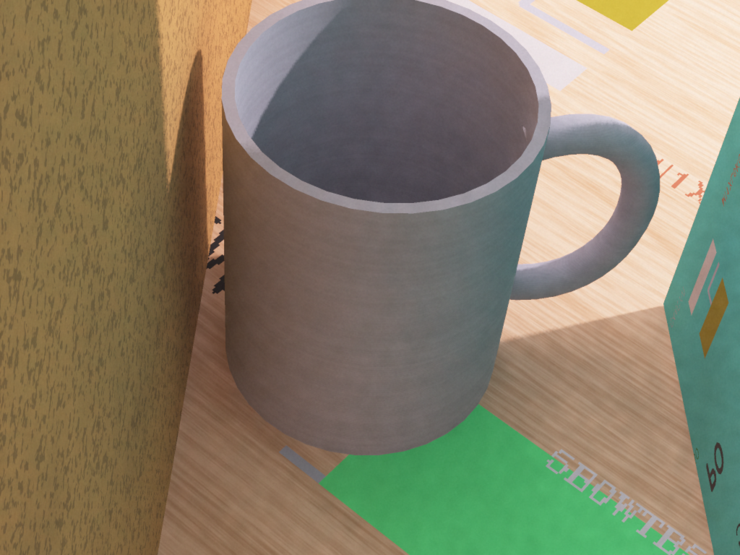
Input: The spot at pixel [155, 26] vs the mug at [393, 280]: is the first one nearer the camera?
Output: Yes.
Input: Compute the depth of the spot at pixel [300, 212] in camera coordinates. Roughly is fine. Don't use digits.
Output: Three hundred millimetres.
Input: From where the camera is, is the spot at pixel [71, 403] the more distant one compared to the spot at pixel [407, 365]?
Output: No.
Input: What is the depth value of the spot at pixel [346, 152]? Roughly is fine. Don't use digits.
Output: Three hundred eighty millimetres.
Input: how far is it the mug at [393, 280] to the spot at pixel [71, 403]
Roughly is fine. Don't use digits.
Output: One hundred twelve millimetres.
